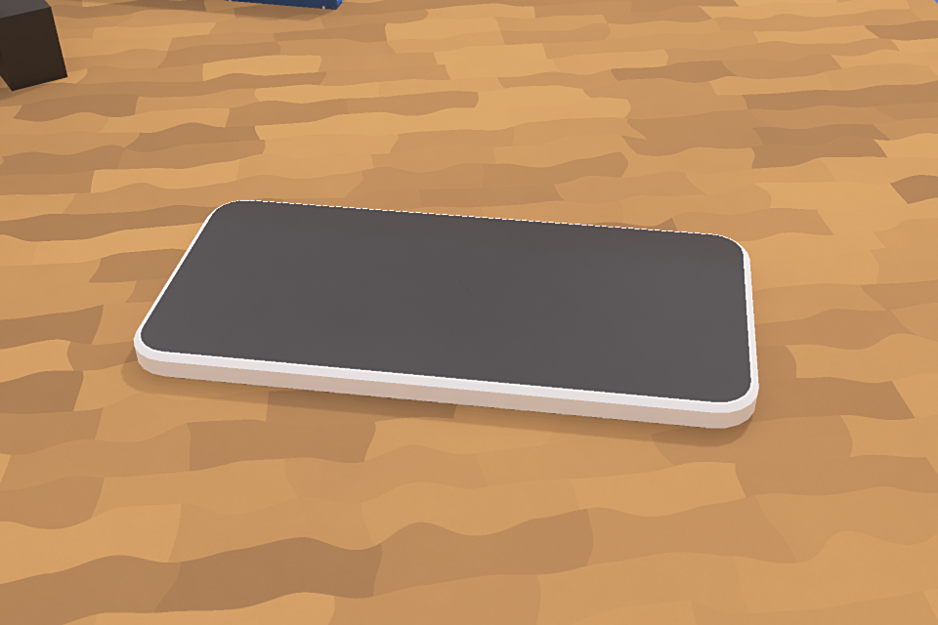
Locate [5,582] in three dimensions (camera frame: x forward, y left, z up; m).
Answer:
(0.244, 0.098, -0.057)

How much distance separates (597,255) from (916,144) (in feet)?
0.457

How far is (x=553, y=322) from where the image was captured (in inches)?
11.81

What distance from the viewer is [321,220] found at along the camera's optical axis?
34.1 cm

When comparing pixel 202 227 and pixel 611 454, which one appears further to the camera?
pixel 202 227

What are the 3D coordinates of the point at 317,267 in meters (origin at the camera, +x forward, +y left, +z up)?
(0.322, 0.043, 0.013)

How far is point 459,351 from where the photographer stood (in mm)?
291

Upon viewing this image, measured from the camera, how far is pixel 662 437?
27.7 centimetres

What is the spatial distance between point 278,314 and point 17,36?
0.193m

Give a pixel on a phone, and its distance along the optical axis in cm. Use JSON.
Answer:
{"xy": [462, 312], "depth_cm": 30.4}

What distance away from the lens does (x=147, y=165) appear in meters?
0.384

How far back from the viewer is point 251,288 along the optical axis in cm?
31.4

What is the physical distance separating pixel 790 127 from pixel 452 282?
155mm

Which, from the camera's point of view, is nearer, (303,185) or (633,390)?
(633,390)

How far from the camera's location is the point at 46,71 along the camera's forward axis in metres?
0.433

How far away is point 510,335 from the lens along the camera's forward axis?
29.6 cm

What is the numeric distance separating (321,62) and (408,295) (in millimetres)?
169

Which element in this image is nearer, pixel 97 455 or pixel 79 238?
pixel 97 455
